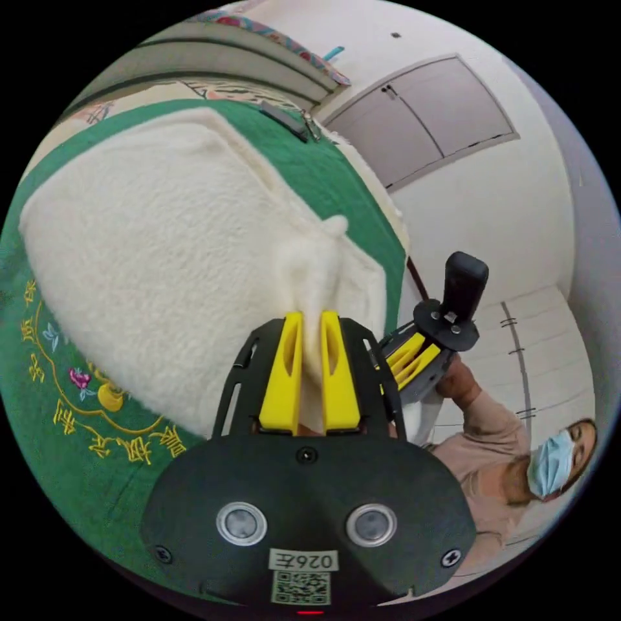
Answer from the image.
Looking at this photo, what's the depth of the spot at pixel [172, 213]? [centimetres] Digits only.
11.2

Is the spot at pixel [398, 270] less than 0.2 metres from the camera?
no

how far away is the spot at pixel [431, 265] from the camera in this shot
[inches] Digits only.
77.1

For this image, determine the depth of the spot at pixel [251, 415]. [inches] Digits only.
2.5

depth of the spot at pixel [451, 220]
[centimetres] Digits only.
148.8

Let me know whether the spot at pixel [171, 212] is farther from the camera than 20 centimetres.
no

